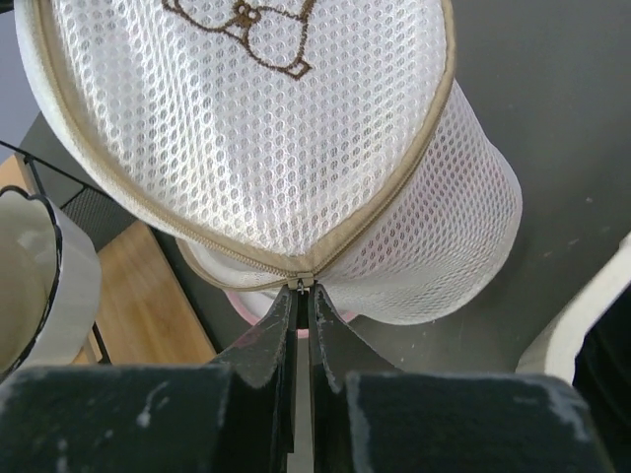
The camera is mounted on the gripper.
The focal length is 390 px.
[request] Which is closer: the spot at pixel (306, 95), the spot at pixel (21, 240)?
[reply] the spot at pixel (306, 95)
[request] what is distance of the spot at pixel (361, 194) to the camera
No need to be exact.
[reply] 14 cm
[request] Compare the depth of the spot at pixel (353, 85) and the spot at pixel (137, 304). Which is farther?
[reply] the spot at pixel (137, 304)
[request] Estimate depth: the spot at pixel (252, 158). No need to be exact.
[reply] 13 cm
